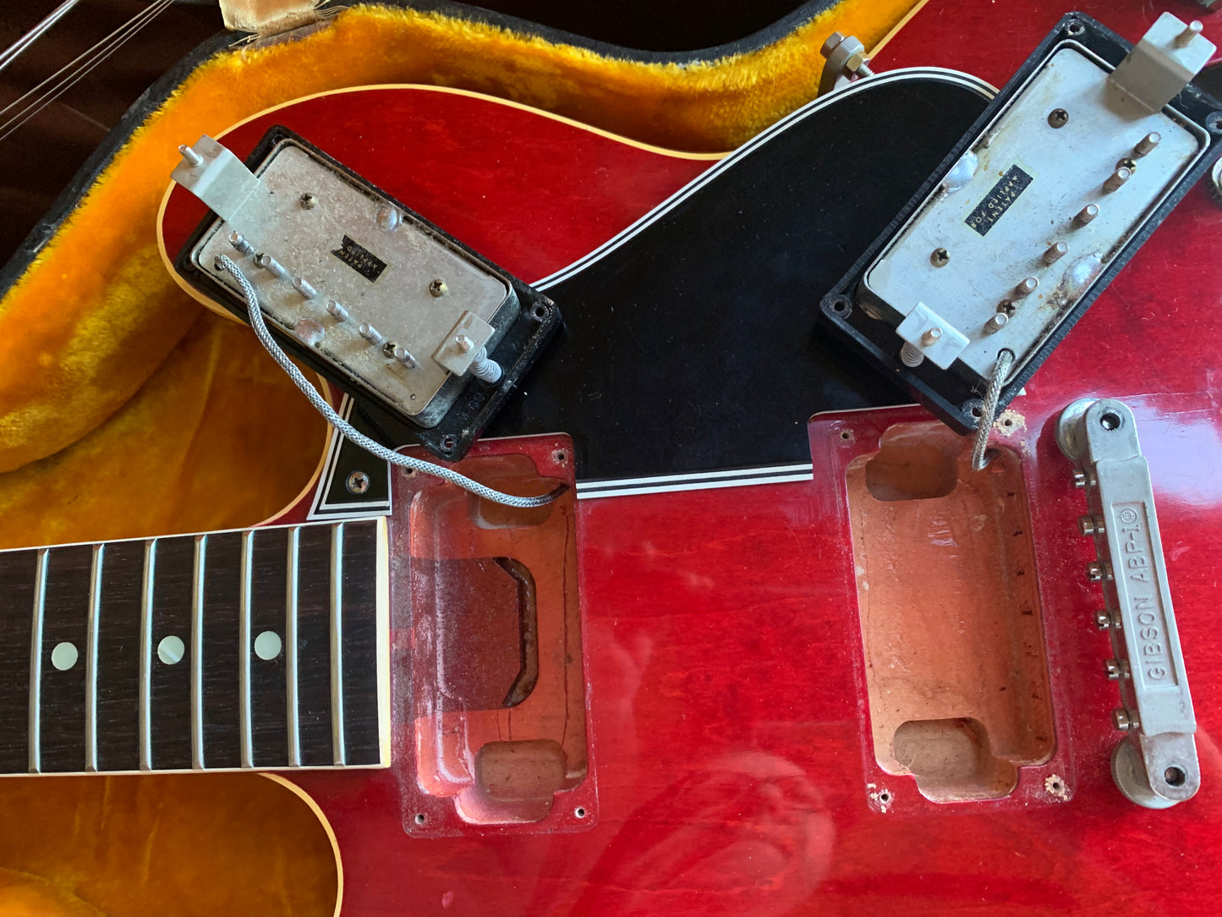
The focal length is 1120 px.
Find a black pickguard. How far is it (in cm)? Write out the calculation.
Pixel: (731, 296)
Edges: (340, 502), (975, 85)
Apparent size = √((975 − 340)² + (502 − 85)²) = 760 px
True size ≈ 17.4 cm
Depth = focal length × true size ÷ apparent size = 1120 × 17.4 ÷ 760 = 25.6 cm
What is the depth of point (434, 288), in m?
0.244
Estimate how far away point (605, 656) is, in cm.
25.1
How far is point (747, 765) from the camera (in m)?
0.244
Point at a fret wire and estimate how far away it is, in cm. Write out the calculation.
Pixel: (337, 645)
Edges: (337, 524), (338, 765)
Apparent size = √((338 − 337)² + (765 − 524)²) = 241 px
True size ≈ 5.4 cm
Depth = focal length × true size ÷ apparent size = 1120 × 5.4 ÷ 241 = 25.1 cm
